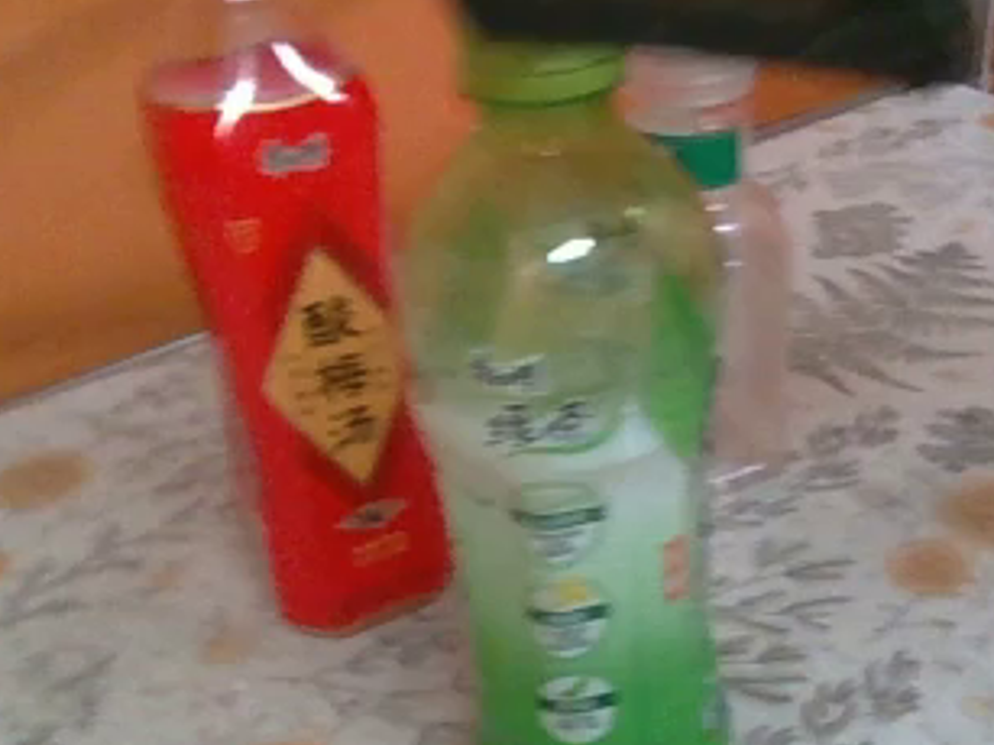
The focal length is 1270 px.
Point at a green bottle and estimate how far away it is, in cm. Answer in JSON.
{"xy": [561, 263], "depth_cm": 23.5}
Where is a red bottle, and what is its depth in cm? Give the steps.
Location: (257, 111)
Opposite edges: (197, 277), (381, 225)
Size in pixels = sqrt((381 - 197)^2 + (277 - 225)^2) = 191 px
Real size ≈ 5.0 cm
Distance = focal length * real size / size in pixels = 1270 * 5.0 / 191 = 33.2 cm
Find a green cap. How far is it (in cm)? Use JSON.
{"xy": [490, 79], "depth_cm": 22.4}
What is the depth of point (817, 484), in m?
0.468
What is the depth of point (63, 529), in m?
0.461
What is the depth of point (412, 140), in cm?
65.6
